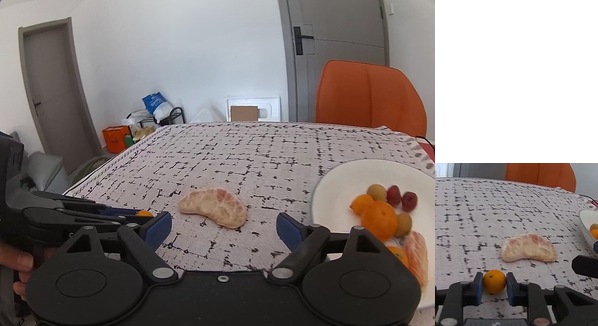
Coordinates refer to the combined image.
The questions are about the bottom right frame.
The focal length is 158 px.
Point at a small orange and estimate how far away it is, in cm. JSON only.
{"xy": [494, 281], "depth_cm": 14.2}
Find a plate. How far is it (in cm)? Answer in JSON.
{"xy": [587, 222], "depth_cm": 31.7}
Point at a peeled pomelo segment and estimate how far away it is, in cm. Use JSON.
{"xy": [528, 251], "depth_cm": 21.5}
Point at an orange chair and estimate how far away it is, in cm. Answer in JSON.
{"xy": [539, 165], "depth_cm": 77.2}
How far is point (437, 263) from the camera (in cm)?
17.8
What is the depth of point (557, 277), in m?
0.200
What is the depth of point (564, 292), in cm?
8.6
